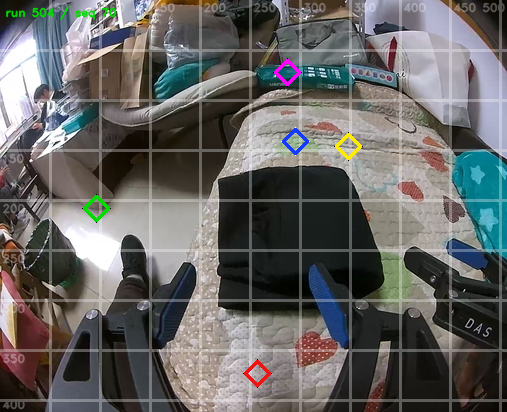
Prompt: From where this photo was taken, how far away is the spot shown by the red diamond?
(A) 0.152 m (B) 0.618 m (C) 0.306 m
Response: (A) 0.152 m

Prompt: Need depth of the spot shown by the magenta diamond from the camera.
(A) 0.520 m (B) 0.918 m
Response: (A) 0.520 m

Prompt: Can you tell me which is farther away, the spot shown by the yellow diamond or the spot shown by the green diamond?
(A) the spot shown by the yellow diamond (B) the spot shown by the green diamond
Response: (B) the spot shown by the green diamond

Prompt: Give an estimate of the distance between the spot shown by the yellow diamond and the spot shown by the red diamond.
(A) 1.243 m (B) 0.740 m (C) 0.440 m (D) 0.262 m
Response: (C) 0.440 m

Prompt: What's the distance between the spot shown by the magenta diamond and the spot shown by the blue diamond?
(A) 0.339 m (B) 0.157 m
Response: (A) 0.339 m

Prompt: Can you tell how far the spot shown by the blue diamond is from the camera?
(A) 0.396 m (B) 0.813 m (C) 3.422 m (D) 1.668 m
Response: (A) 0.396 m

